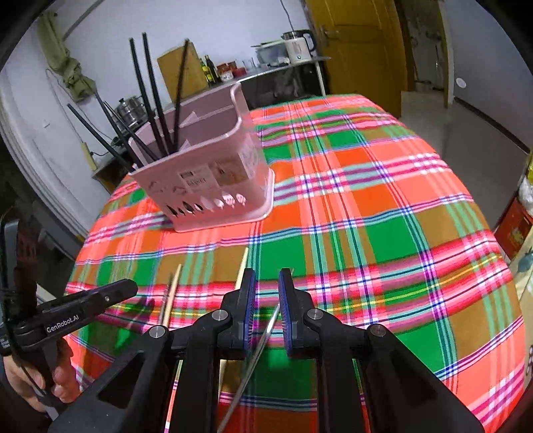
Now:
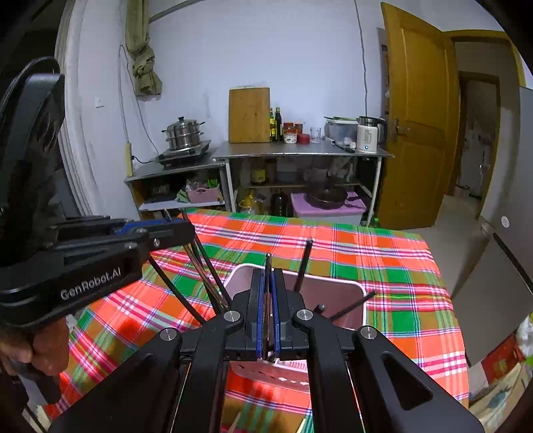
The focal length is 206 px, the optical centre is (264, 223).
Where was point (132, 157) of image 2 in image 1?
[91, 153]
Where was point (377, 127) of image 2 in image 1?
[303, 37]
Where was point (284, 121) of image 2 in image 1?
[216, 64]
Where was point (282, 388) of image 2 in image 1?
[220, 226]
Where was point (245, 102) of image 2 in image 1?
[174, 63]
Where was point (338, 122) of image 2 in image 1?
[266, 46]
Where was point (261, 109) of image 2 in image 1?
[191, 62]
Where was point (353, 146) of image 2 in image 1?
[287, 61]
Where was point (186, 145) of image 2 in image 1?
[133, 119]
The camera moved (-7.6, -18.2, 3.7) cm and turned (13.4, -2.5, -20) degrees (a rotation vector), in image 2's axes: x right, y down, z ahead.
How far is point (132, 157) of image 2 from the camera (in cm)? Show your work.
Same point in image 1: (91, 153)
Lens distortion: too large to triangulate
Depth by eye: about 117.8 cm
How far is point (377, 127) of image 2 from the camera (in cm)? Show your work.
Same point in image 1: (303, 37)
Lens distortion: too large to triangulate
Depth by eye: about 105.8 cm
